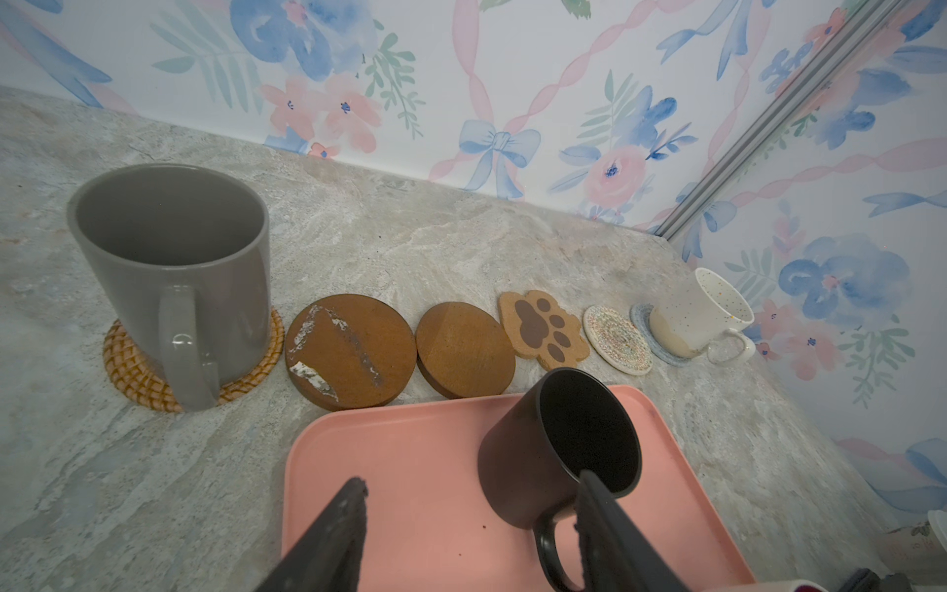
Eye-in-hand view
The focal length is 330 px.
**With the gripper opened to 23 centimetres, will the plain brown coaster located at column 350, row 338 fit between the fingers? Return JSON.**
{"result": true}

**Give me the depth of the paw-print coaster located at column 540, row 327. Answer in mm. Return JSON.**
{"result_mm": 403}

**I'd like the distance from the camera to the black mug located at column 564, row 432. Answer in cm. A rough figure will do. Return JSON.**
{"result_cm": 28}

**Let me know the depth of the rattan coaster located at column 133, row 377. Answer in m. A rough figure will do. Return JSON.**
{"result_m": 0.22}

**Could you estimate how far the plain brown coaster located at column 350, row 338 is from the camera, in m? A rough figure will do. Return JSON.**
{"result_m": 0.29}

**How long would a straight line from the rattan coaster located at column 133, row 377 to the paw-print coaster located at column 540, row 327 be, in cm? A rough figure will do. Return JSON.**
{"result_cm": 36}

